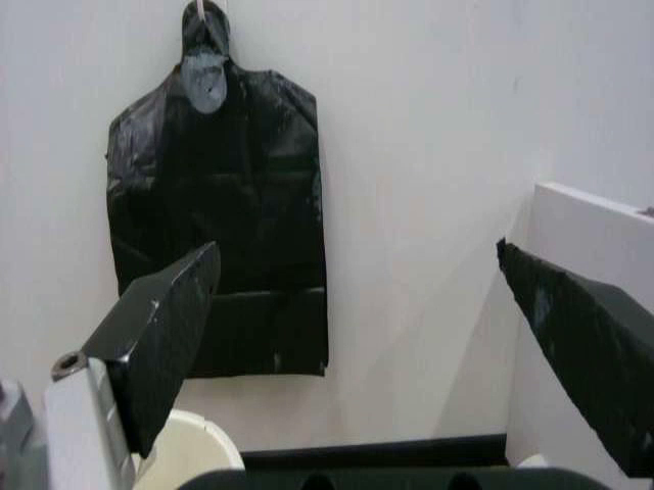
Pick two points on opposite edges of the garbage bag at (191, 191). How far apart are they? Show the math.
True size ≈ 30.4 cm
Edge pixels: (108, 196), (320, 185)
Size in the image = √((320 − 108)² + (196 − 185)²) = 212 px
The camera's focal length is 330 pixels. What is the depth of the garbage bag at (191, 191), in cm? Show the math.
Depth = focal length × true size ÷ size in the image = 330 × 30.4 ÷ 212 = 47.3 cm
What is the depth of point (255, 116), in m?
0.455
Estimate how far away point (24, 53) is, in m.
0.475
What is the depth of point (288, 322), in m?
0.537
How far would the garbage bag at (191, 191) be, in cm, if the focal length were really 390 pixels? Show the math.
Depth = focal length × true size ÷ size in the image = 390 × 30.4 ÷ 212 = 55.9 cm
